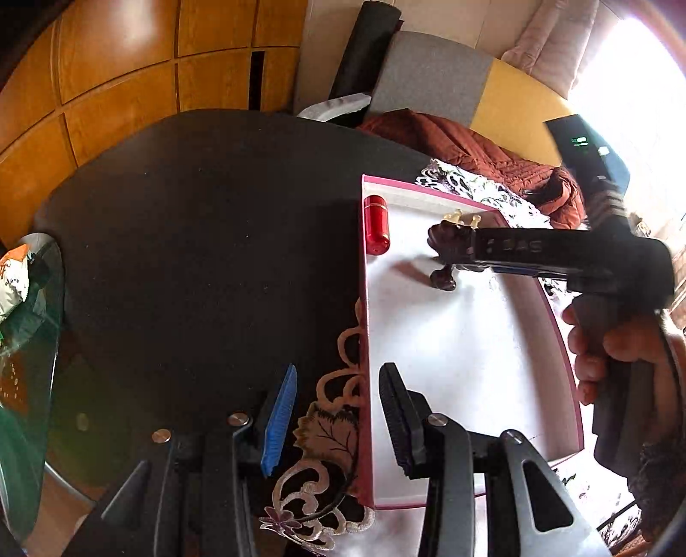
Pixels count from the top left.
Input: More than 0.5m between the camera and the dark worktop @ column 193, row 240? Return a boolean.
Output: False
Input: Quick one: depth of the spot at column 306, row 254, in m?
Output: Looks like 0.231m.
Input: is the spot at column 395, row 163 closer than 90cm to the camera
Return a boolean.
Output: True
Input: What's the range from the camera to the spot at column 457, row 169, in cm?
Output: Estimated at 36.5cm.
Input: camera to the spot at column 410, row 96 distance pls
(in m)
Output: About 0.727m from the camera.
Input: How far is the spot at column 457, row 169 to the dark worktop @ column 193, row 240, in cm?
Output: Approximately 39.7cm.
